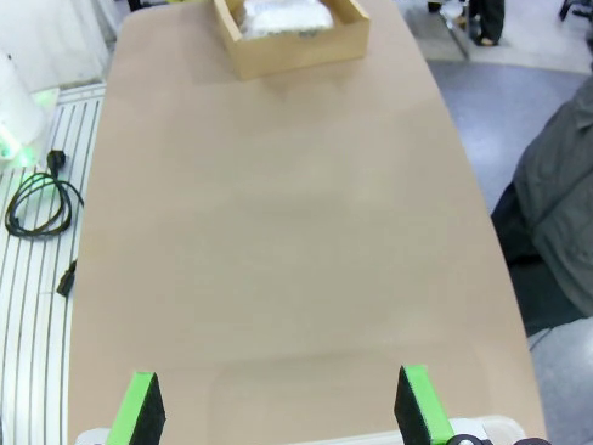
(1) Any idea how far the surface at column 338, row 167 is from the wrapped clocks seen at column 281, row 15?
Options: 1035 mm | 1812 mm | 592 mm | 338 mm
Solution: 338 mm
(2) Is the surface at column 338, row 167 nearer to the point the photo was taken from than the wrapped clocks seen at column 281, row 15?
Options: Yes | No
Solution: Yes
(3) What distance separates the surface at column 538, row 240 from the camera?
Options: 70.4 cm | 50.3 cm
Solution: 70.4 cm
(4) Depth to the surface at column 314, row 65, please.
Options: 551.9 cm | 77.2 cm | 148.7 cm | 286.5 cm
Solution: 77.2 cm
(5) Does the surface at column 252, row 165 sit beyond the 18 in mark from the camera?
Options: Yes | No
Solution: Yes
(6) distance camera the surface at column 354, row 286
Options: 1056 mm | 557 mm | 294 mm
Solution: 557 mm
